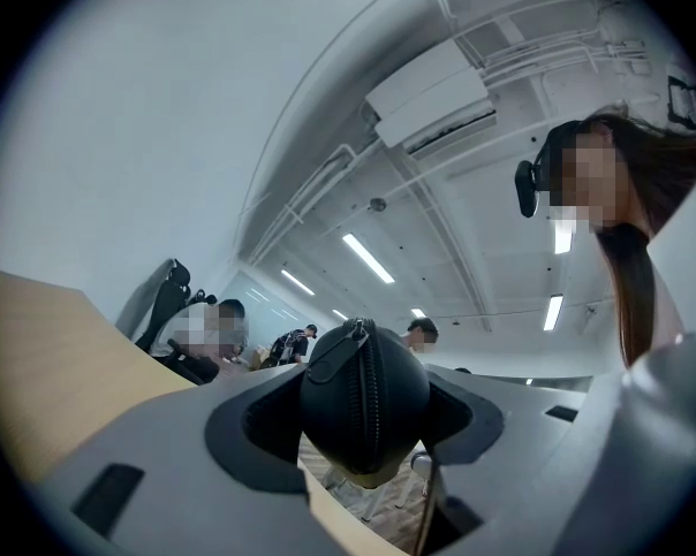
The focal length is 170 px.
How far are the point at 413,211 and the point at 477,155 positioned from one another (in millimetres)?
1249

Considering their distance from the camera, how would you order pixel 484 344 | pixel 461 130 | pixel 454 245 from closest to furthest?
1. pixel 461 130
2. pixel 454 245
3. pixel 484 344

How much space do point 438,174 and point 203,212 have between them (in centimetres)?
262.9

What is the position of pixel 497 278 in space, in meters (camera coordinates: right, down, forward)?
(2.868, -0.008, 2.709)

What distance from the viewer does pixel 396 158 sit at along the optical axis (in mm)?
1800

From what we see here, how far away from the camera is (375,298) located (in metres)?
5.337

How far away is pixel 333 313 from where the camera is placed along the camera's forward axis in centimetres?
663.1

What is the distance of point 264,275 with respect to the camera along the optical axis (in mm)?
5468

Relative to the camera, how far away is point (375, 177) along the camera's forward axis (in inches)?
96.75

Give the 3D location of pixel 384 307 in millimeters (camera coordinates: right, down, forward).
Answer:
(1181, 981, 5548)

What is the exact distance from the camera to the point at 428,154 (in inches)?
55.37

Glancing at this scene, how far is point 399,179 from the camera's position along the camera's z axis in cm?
229.3

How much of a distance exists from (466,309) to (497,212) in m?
2.714

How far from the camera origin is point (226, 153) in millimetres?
792

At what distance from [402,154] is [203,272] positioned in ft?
10.667

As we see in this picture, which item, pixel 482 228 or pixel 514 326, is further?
pixel 514 326

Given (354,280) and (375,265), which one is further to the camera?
(354,280)

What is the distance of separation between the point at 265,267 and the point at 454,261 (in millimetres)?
5393

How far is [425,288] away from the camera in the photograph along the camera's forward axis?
12.906 feet

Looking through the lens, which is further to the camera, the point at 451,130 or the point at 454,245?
the point at 454,245

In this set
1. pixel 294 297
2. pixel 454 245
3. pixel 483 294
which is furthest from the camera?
pixel 294 297

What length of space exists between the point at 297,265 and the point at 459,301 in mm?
4835

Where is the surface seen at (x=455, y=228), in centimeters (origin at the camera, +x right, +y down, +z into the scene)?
(169.8, -79.6, 242.6)
